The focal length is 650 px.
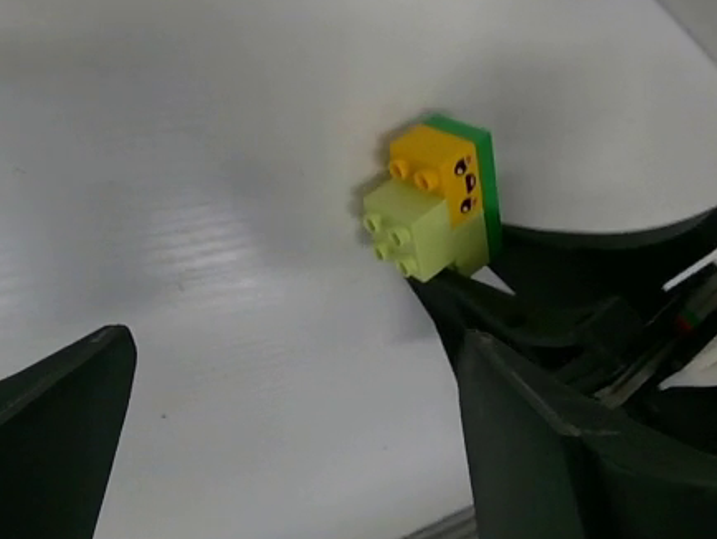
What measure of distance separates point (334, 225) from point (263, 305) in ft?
0.15

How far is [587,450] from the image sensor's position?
3.29 inches

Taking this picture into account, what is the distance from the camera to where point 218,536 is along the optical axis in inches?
12.95

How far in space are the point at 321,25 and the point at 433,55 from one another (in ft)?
0.20

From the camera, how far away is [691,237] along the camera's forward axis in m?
0.23

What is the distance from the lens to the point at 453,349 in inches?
11.87

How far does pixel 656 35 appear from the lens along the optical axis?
366 mm

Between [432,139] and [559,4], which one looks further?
[559,4]

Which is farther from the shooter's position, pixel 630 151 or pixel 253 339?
pixel 630 151

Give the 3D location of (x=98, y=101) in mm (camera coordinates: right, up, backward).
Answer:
(-87, 56, -211)

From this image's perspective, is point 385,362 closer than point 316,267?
No

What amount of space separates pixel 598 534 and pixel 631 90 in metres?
0.35

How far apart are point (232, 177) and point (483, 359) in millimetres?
153

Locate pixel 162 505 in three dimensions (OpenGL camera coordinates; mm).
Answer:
(-93, -111, -299)

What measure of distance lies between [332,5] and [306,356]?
0.516 feet

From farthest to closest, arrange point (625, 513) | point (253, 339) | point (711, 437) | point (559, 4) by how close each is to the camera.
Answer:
point (559, 4)
point (253, 339)
point (711, 437)
point (625, 513)

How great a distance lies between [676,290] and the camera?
0.24 metres

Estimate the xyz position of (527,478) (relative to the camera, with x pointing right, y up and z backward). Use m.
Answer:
(0.026, -0.032, -0.102)

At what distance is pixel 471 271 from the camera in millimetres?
296

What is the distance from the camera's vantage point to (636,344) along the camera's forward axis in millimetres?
211

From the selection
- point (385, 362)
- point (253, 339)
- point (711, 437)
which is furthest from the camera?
point (385, 362)

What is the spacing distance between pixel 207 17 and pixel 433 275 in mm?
137

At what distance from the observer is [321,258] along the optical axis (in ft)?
0.96
